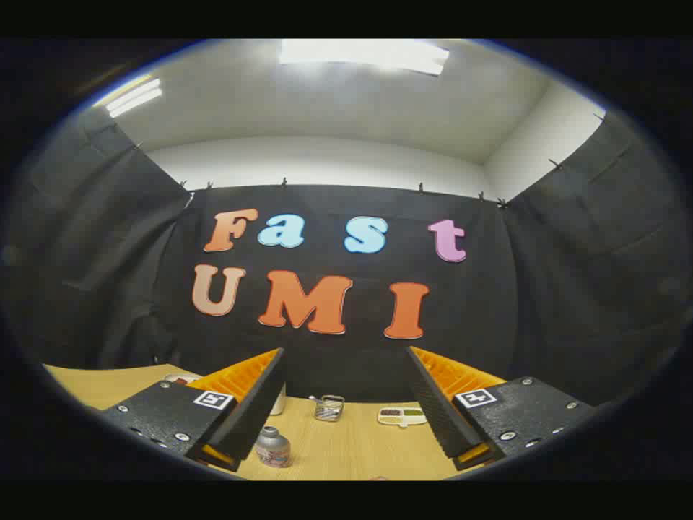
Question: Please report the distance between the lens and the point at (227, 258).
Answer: 1.04 meters from the camera.

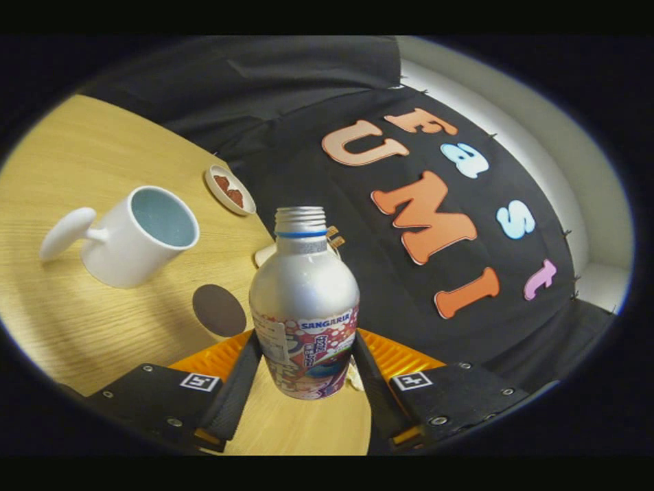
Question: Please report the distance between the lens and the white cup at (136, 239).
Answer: 0.11 meters from the camera.

